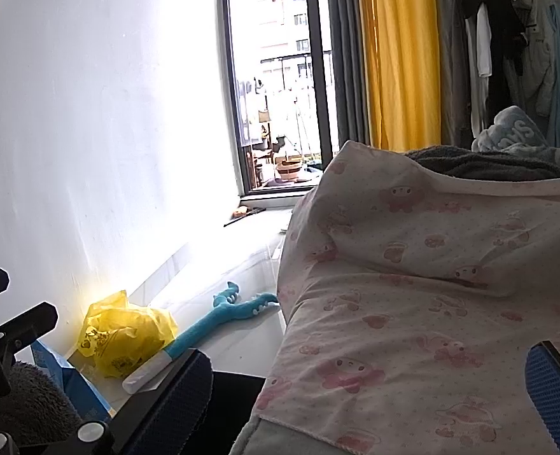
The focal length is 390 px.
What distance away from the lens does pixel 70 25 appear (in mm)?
1112

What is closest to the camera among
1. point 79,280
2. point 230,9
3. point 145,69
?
point 79,280

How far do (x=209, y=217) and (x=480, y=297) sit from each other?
75.56 inches

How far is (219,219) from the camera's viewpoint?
7.805 ft

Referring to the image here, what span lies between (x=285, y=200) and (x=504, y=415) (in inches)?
93.73

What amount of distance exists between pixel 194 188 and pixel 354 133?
36.91 inches

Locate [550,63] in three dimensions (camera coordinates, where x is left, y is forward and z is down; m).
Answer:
(-1.412, 1.617, -0.928)

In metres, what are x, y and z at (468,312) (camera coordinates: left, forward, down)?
(-0.229, 0.436, 0.106)

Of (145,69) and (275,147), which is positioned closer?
(145,69)

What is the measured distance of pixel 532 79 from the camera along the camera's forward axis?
5.815 ft

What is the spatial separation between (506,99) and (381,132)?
0.726 meters

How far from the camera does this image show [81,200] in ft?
4.114

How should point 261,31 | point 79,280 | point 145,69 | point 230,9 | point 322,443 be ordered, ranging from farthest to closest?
1. point 261,31
2. point 230,9
3. point 145,69
4. point 79,280
5. point 322,443

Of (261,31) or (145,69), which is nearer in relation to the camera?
(145,69)

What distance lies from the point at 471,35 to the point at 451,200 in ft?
5.317

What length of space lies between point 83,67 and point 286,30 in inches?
82.03

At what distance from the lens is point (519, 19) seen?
1.536 metres

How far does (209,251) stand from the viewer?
6.719 feet

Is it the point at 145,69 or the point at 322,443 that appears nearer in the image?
the point at 322,443

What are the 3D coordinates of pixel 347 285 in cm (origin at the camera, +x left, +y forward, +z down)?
(-9.4, 54.2, 8.2)

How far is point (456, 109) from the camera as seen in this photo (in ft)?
6.254

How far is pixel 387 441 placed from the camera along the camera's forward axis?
271 mm

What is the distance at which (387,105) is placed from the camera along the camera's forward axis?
2.064 metres
